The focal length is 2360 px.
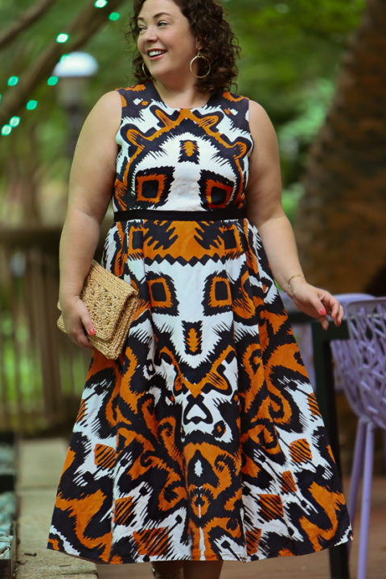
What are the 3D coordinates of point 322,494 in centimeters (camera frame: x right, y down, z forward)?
(38, 61, 695)

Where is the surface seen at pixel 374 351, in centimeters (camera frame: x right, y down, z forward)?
(68, 23, 880)

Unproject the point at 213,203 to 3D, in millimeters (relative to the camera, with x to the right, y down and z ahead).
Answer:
(60, -250, 6870)

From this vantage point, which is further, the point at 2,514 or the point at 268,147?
the point at 2,514

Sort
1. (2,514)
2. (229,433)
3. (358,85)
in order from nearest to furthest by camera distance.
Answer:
(229,433), (2,514), (358,85)

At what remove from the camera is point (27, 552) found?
25.9 ft

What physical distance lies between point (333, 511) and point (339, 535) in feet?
0.25

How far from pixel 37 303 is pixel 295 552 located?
1314cm

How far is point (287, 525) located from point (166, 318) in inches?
27.8

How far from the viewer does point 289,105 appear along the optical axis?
3646cm

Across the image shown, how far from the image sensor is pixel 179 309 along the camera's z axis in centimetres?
677

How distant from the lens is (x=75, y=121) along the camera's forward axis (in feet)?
78.7

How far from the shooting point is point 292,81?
33.3 meters

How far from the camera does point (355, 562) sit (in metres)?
9.87

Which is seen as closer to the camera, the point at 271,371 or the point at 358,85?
the point at 271,371

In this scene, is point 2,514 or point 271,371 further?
point 2,514

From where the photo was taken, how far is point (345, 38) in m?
21.6

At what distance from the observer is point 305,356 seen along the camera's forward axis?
12904mm

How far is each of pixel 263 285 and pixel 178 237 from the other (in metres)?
0.38

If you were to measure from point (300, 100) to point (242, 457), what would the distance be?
29589mm

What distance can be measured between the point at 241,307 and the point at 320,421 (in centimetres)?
48

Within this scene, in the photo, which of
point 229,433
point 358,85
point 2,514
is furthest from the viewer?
point 358,85

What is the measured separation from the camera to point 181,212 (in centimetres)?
683
